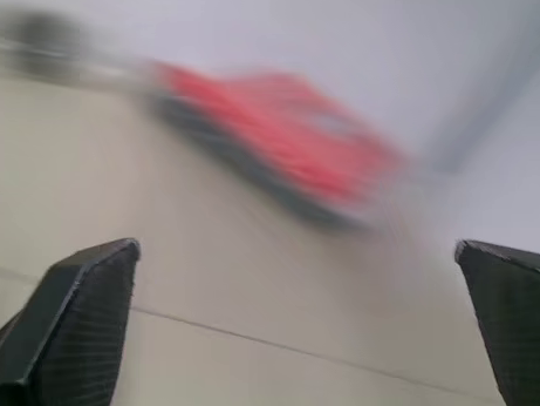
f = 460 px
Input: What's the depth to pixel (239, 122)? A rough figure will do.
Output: 41 cm
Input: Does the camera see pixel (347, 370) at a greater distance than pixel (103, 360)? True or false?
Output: True
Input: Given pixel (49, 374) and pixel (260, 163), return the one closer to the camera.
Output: Pixel (49, 374)
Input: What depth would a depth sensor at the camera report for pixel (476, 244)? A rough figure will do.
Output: 10 cm
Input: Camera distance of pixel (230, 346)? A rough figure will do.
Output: 26 cm
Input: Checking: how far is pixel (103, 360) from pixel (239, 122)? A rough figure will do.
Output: 35 cm
